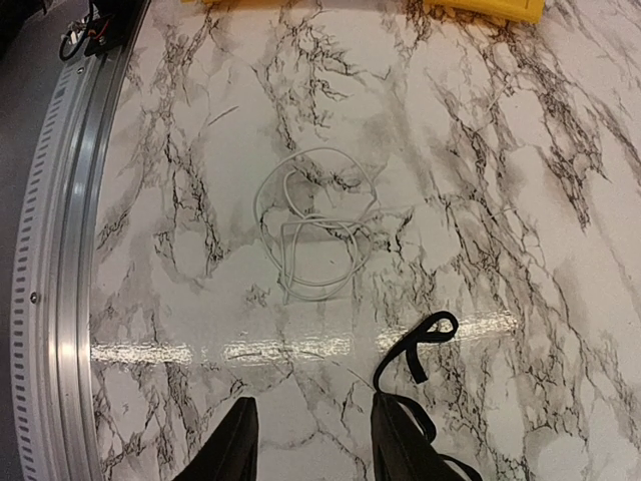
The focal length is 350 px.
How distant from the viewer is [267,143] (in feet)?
0.816

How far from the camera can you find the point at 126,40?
329mm

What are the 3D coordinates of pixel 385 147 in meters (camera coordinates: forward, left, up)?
(0.234, -0.051, 0.063)

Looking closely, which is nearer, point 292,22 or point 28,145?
point 292,22

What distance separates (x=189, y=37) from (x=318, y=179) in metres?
0.227

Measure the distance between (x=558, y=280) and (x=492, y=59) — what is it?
191 mm

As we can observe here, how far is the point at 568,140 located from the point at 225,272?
0.919 feet

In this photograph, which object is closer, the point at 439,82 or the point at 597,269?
the point at 597,269

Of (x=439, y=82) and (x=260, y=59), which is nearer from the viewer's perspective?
(x=439, y=82)

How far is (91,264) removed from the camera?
0.247 m

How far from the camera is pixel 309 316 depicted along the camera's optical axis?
209 millimetres

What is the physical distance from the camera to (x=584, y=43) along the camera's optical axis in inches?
9.42

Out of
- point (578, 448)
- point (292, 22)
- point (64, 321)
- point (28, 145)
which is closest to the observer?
point (578, 448)

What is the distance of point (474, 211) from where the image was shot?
21.2 cm

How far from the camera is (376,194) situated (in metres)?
0.225

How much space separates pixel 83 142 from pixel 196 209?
0.173m

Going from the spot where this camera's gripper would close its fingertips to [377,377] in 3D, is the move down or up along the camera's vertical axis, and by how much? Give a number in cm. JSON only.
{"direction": "down", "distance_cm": 3.1}

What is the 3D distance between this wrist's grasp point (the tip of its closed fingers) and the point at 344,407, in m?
0.111

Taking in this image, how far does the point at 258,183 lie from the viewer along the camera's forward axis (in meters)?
0.240

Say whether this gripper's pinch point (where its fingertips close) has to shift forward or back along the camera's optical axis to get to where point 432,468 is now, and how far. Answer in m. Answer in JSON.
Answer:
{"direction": "back", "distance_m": 0.037}

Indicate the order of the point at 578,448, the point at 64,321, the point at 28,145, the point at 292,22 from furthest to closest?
1. the point at 28,145
2. the point at 292,22
3. the point at 64,321
4. the point at 578,448

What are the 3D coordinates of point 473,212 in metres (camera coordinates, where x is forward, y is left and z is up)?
(0.212, -0.107, 0.016)

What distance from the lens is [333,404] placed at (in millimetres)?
192

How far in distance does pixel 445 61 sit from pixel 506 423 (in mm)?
275

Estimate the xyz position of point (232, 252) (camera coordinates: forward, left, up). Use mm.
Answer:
(229, 53, -10)

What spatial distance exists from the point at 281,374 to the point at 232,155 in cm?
15.9

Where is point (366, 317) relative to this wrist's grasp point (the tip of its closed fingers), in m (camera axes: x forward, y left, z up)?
(0.111, -0.032, 0.004)
